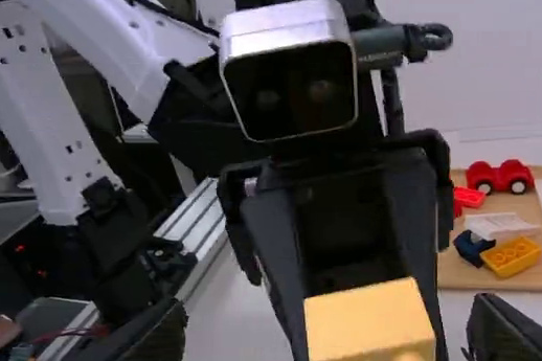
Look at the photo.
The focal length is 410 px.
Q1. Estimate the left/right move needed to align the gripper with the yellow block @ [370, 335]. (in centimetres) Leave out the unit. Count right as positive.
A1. 1.1

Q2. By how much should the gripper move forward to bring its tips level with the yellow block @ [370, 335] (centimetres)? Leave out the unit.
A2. 0.6

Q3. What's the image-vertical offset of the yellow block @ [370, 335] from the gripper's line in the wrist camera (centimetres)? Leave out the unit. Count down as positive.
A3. 1.2

